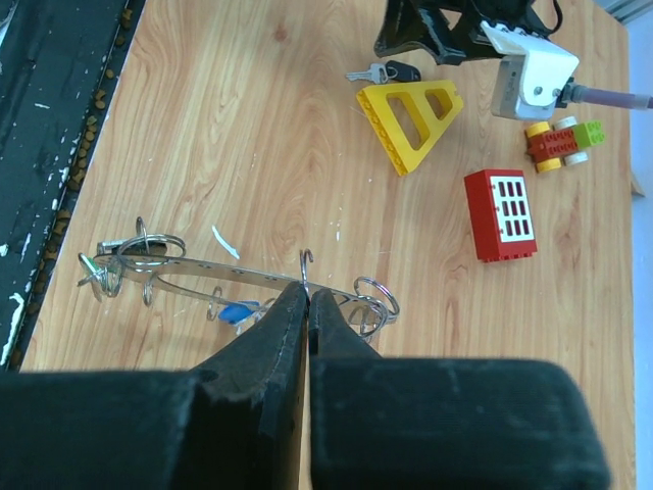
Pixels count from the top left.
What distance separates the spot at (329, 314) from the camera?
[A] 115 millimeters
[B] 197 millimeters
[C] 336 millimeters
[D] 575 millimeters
A
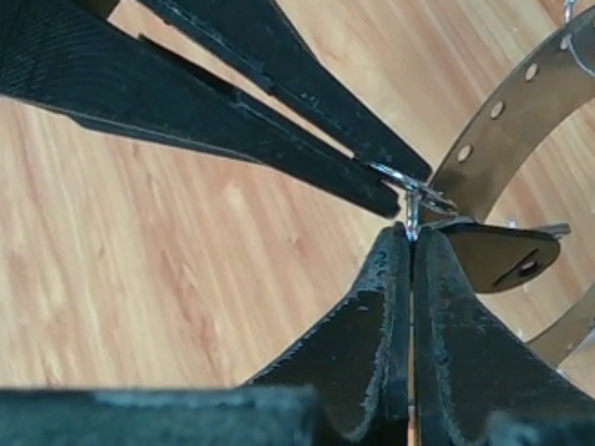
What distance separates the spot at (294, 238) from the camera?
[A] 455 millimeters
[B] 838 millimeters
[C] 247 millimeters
A
